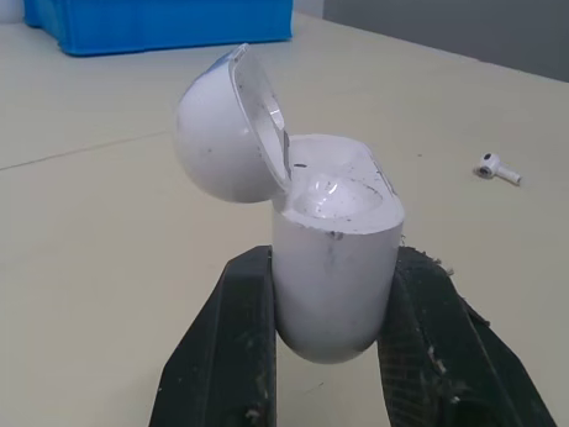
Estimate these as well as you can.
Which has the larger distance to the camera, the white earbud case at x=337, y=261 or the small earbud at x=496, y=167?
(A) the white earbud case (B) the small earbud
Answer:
B
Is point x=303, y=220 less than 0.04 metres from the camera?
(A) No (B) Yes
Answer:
A
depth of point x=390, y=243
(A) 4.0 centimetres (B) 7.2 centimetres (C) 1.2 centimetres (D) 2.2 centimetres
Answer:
B
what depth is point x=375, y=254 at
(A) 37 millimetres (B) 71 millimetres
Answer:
B
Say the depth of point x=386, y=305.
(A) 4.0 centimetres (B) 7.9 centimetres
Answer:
B
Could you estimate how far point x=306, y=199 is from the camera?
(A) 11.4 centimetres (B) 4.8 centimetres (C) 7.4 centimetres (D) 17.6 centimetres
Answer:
C
